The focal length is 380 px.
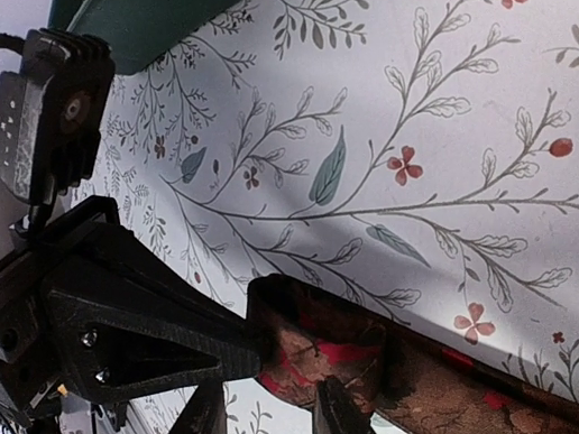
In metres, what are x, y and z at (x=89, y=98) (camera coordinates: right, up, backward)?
(-0.063, 0.037, -0.105)

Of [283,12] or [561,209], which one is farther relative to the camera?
[283,12]

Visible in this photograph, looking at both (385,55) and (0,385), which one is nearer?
(0,385)

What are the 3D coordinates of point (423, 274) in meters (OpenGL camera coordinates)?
(0.049, -0.021, -0.133)

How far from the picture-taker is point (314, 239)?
16.9 centimetres

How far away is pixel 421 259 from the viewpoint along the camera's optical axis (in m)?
0.134

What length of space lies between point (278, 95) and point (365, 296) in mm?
103

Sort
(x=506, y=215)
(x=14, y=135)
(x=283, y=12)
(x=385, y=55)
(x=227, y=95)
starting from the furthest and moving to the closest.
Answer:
1. (x=227, y=95)
2. (x=283, y=12)
3. (x=385, y=55)
4. (x=506, y=215)
5. (x=14, y=135)

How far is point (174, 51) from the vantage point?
0.257 m

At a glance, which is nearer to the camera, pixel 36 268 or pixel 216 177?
pixel 36 268

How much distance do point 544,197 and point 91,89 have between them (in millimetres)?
146

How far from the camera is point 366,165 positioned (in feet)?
0.490

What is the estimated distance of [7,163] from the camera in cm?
9.5

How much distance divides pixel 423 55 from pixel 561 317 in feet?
0.338

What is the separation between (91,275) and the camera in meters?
0.120

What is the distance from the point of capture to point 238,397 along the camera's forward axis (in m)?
0.210

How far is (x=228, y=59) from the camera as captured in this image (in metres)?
0.210

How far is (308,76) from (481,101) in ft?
0.270

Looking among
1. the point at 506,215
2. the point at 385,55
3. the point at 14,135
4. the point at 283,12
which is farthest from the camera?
the point at 283,12

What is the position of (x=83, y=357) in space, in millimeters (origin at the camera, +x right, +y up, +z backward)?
(-76, -54, -123)

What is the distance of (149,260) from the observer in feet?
0.456

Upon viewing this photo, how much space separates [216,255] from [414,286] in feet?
0.407

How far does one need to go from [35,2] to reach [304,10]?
0.409 metres
